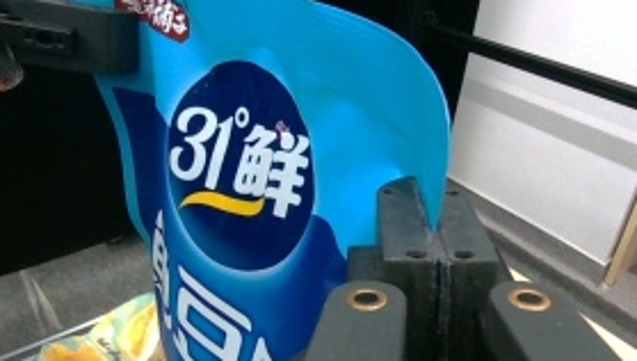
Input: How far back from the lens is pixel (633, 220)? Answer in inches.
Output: Looks like 54.2 in.
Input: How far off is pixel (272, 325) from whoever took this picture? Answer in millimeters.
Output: Estimated at 169 mm.
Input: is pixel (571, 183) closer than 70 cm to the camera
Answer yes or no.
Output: no
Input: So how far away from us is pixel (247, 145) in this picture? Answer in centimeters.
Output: I'd estimate 16.4 cm.
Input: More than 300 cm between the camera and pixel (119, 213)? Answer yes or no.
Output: no
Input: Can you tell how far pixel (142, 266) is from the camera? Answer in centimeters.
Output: 157.3 cm or so.
